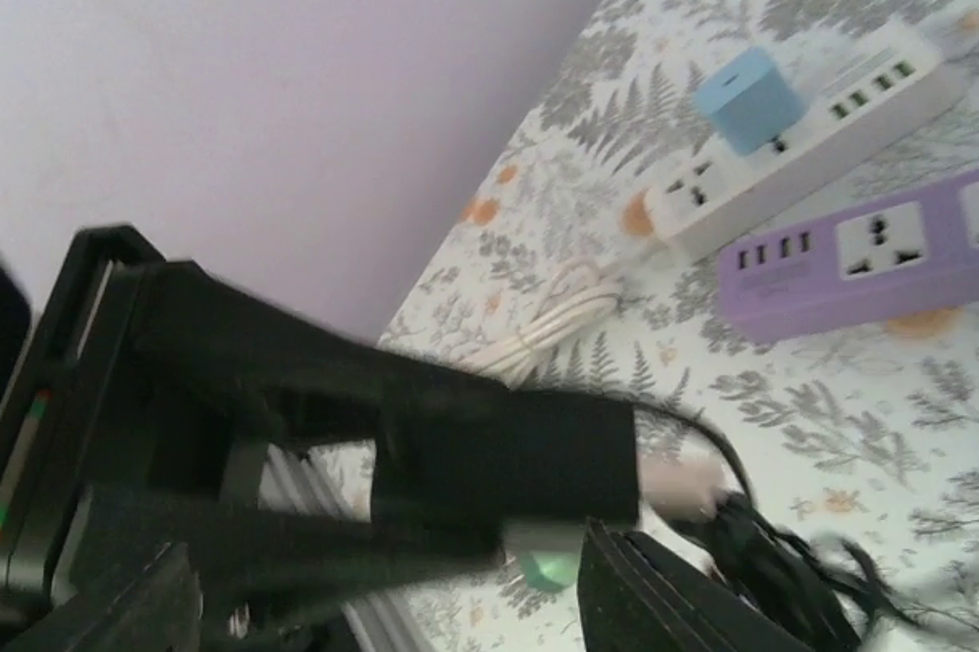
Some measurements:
> For a person standing where the camera is and facing the same way, which hand, right or left, is nearer to the white adapter @ (894, 86)?
right
> If this photo were flipped top-to-bottom, would the white adapter @ (894, 86) appear to the left or right of the plug @ (747, 102)?
right
> Someone told to hand over the right one of the purple power strip @ (950, 243) and the plug @ (747, 102), as seen in this photo, gives the purple power strip @ (950, 243). Was that wrong?
no
